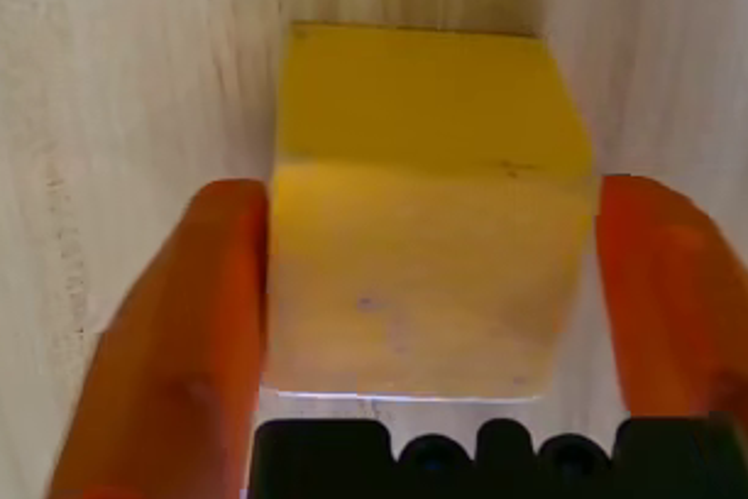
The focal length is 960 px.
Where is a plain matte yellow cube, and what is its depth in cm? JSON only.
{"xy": [436, 167], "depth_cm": 11.6}
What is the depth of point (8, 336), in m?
0.176
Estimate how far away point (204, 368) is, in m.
0.103
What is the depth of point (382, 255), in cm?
12.1
